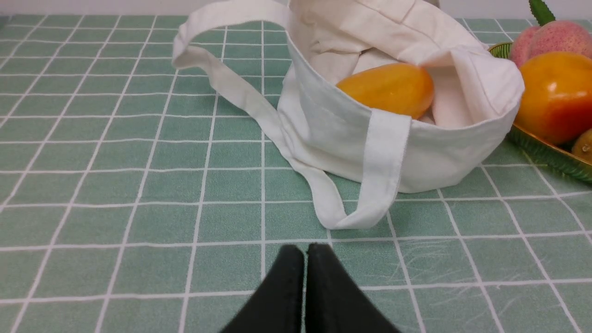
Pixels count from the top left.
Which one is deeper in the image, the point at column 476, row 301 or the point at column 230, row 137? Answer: point at column 230, row 137
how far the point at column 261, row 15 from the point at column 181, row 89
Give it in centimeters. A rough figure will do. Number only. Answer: 16
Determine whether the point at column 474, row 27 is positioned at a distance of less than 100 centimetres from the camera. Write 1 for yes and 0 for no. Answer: 1
